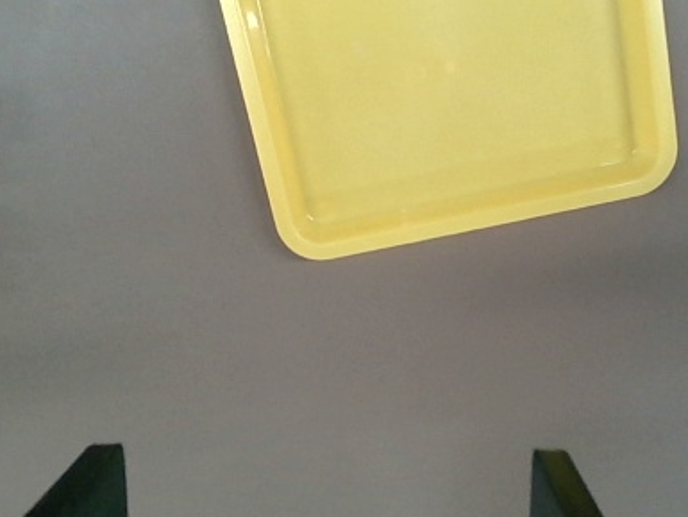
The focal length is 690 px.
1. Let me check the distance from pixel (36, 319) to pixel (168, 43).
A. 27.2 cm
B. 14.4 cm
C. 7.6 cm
A.
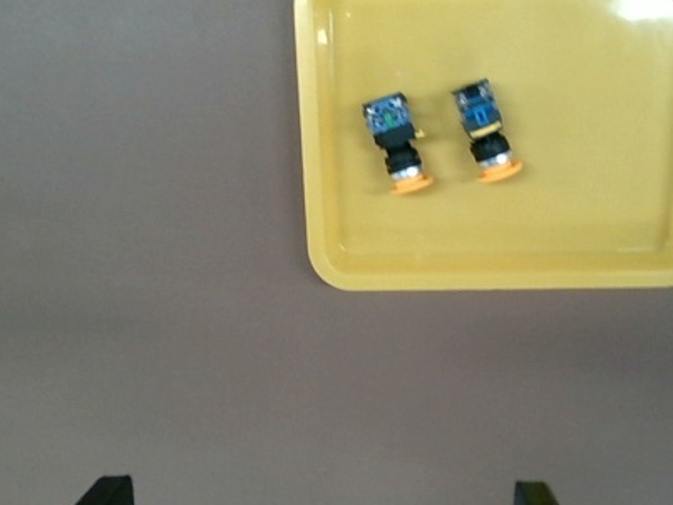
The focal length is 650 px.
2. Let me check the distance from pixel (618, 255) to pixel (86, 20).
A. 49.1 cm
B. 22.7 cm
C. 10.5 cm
A.
